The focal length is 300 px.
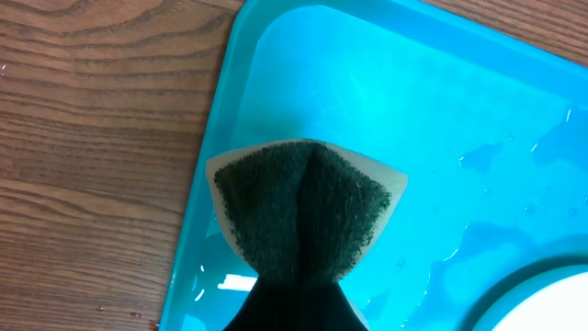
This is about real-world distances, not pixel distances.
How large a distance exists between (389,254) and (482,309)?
0.10 metres

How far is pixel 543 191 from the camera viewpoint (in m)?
0.22

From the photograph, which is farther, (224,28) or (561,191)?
(561,191)

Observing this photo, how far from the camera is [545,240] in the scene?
227 mm

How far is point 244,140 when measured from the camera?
18.3 cm

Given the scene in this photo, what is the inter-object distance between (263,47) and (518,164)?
0.19m

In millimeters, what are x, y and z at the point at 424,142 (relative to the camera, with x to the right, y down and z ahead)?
(85, -16, 196)

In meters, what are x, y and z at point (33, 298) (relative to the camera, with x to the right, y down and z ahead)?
(-0.171, 0.086, 0.193)

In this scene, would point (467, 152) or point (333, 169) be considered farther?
point (467, 152)

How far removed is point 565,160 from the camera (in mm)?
211

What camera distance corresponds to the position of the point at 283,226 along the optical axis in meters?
0.08

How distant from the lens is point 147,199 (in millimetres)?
186

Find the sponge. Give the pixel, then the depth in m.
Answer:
(303, 211), 0.085 m

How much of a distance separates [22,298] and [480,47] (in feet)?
1.09

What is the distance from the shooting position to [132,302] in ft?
0.67

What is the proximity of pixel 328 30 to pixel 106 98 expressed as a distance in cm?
13.3

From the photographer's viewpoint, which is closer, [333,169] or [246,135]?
[333,169]

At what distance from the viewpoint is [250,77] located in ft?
0.57
